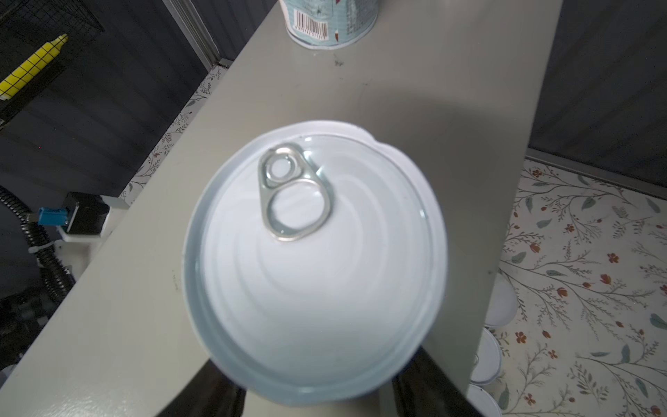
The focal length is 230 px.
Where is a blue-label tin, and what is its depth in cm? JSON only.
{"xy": [328, 22], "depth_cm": 15.9}
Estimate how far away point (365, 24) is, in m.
0.171
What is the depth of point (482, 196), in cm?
12.6
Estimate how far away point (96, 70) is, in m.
0.520
